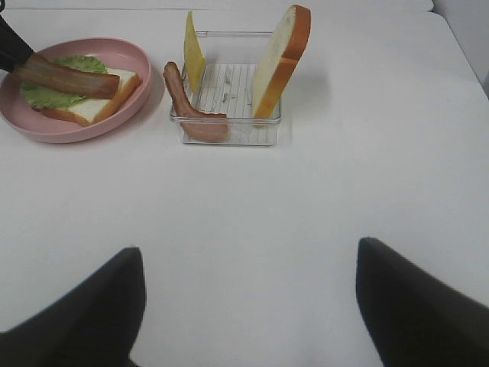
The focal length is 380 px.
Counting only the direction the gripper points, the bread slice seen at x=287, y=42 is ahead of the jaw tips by 335 millimeters.
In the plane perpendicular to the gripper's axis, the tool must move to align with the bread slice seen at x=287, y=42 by 54 millimeters to the right and 53 millimeters up.
